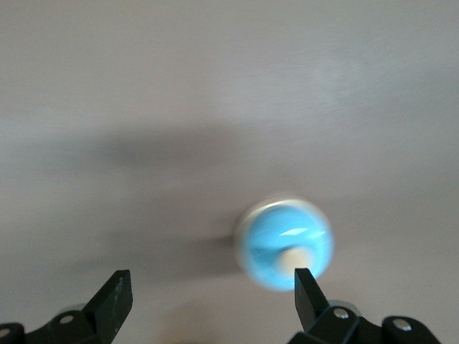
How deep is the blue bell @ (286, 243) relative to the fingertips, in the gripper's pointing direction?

0.4 inches.

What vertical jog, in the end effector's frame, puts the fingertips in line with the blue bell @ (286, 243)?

Up by 0.6 inches.

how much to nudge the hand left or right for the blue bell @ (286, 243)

Right by 1.8 inches.

